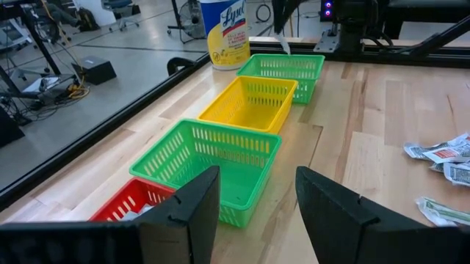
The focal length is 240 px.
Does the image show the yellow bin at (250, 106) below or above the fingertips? above
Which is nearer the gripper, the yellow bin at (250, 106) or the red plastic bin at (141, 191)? red plastic bin
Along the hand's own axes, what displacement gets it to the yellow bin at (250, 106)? right: 0.014 meters, down: 0.050 meters, forward: 0.346 meters
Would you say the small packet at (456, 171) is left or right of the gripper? right
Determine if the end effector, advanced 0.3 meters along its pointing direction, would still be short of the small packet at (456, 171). no
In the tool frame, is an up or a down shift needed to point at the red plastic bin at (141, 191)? down
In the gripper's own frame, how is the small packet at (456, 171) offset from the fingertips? right: 0.240 meters, down: 0.077 meters, forward: 0.143 meters
